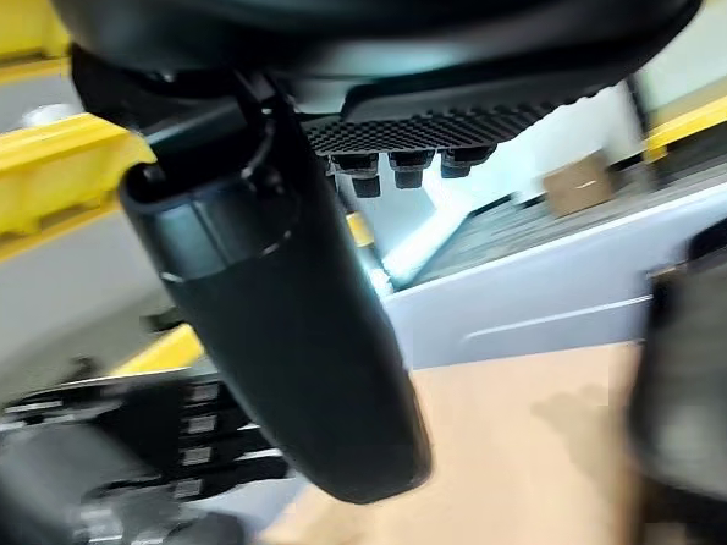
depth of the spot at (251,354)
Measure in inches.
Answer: Approximately 2.5 in.
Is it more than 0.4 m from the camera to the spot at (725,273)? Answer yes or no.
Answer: no
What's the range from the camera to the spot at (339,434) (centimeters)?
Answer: The spot at (339,434) sits about 7.6 cm away.
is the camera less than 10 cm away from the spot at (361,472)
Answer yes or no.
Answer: yes
